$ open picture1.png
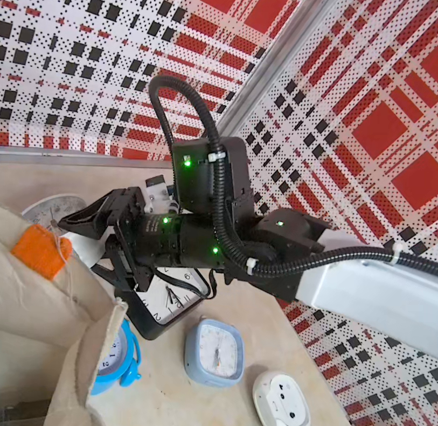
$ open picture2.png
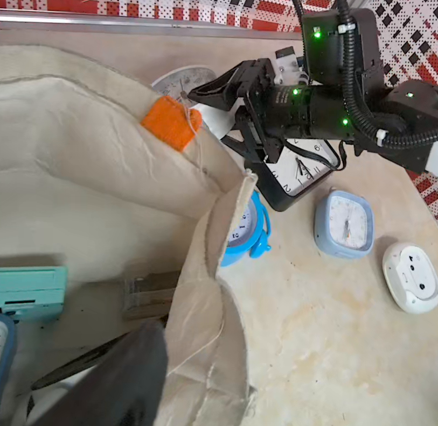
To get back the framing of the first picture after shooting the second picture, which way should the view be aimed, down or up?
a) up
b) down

a) up

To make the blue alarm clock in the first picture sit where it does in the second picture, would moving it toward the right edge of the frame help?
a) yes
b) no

a) yes

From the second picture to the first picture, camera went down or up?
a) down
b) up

b) up

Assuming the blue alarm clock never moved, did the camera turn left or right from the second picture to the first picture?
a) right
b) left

a) right

